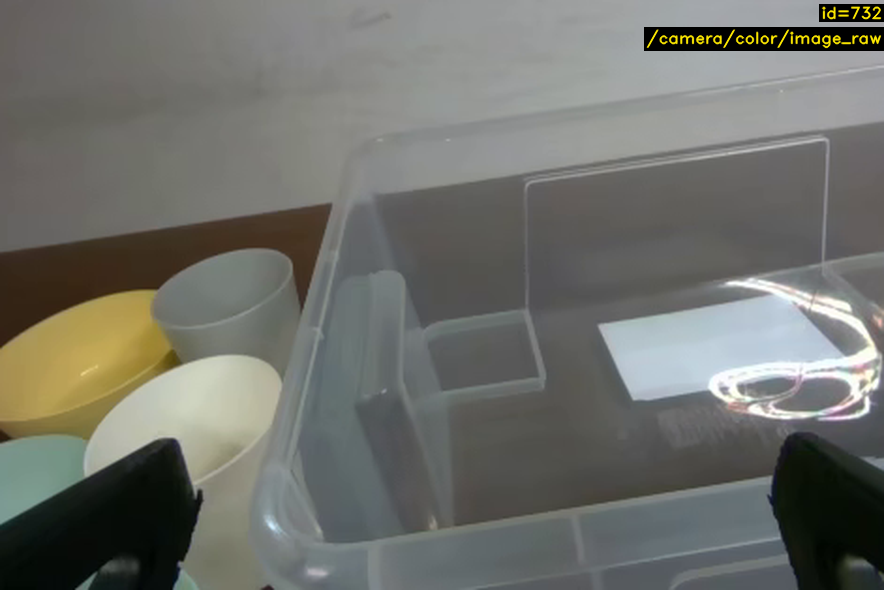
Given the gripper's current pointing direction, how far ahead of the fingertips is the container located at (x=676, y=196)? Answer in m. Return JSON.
{"answer_m": 0.280}
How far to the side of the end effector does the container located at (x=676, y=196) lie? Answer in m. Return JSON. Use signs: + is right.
{"right_m": 0.113}
